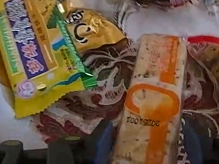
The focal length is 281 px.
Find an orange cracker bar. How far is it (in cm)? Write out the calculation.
Location: (151, 108)
Endpoints: (122, 115), (180, 121)
Size in pixels = √((180 - 122)² + (121 - 115)²) = 58 px
Physical size ≈ 3.0 cm
Distance = focal length × physical size / size in pixels = 281 × 3.0 / 58 = 14.5 cm
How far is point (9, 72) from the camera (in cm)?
17.1
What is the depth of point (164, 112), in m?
0.14
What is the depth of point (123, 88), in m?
0.20
